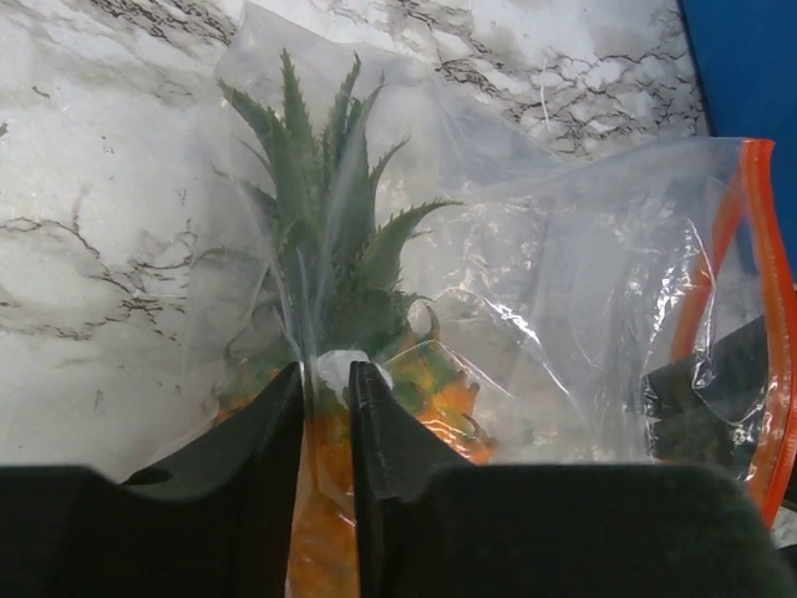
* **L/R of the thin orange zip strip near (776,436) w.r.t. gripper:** right
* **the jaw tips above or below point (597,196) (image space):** below
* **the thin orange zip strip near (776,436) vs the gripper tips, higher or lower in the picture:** lower
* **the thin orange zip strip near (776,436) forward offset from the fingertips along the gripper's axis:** 5 millimeters
